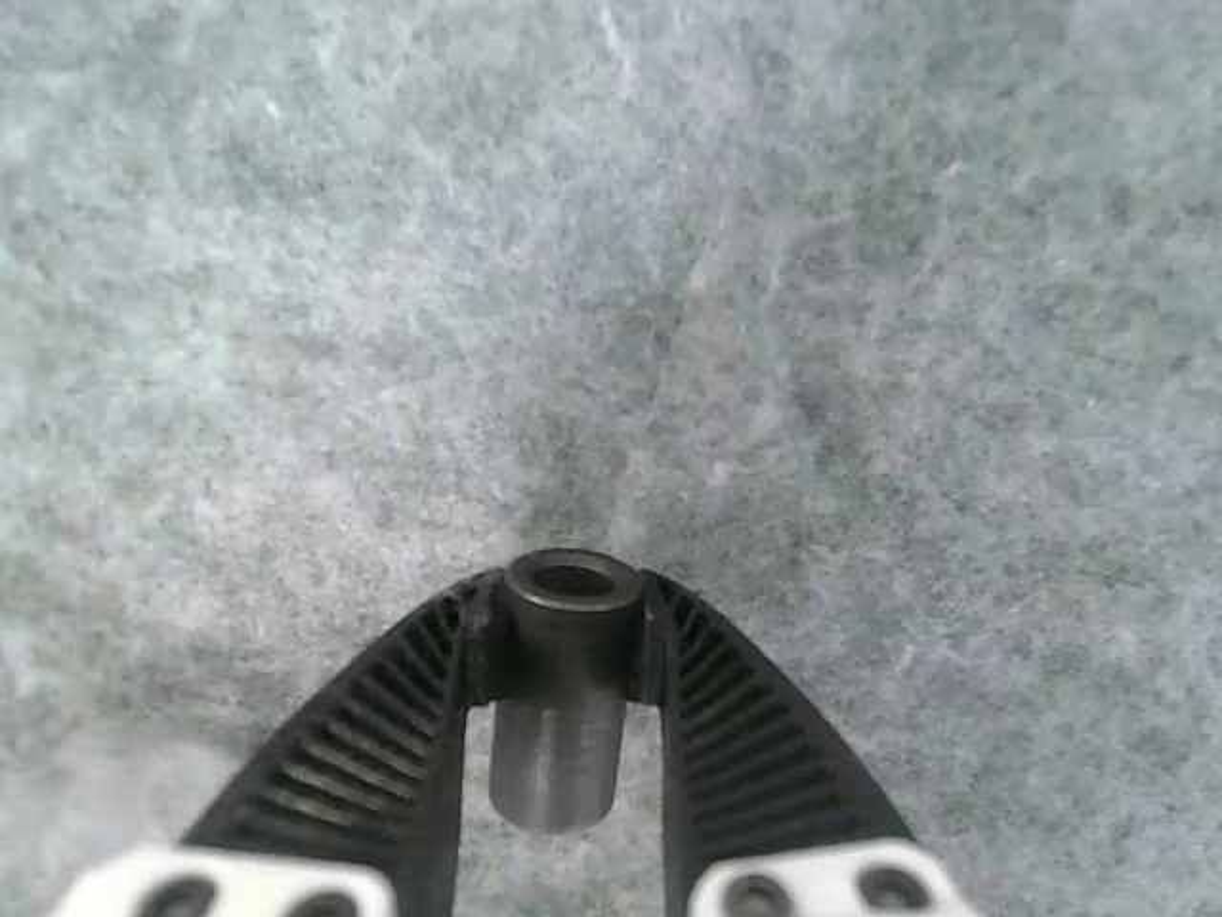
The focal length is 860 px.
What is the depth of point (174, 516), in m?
0.134
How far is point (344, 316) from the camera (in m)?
0.128
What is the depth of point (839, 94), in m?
0.121
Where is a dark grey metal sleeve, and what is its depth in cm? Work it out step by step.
Location: (569, 606)
Endpoints: (547, 832), (573, 551)
Size in pixels = √((573 − 547)² + (832 − 551)²) = 282 px
Physical size ≈ 3.9 cm
Distance = focal length × physical size ÷ size in pixels = 860 × 3.9 ÷ 282 = 11.9 cm
